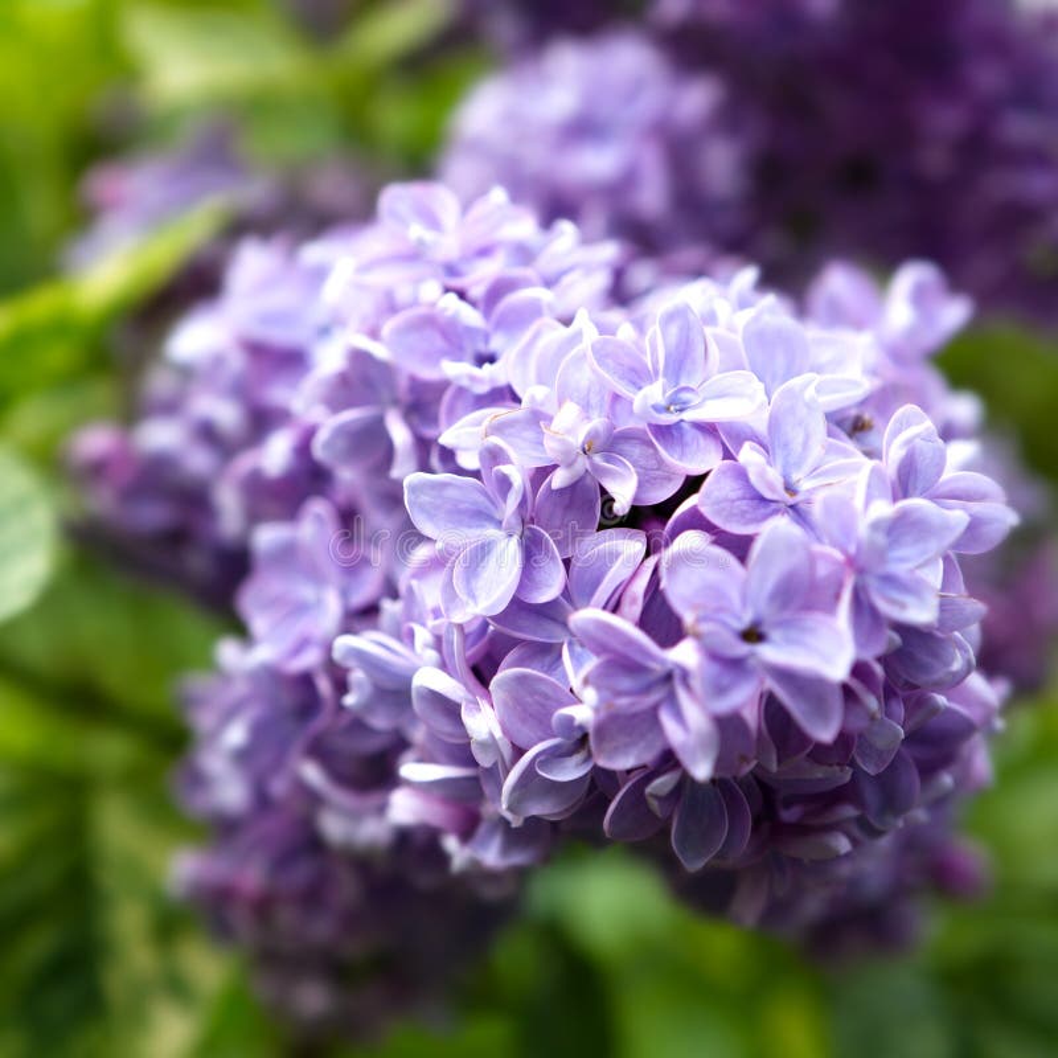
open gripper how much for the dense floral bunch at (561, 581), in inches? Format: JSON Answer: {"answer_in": 3.9}
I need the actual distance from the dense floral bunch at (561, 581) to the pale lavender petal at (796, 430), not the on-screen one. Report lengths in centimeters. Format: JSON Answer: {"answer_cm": 3.0}
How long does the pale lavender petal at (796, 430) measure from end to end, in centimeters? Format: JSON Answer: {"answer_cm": 1.1}
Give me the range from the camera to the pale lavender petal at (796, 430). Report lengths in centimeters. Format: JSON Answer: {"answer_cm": 23.2}
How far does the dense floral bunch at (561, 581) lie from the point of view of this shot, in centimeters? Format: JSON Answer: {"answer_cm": 23.1}
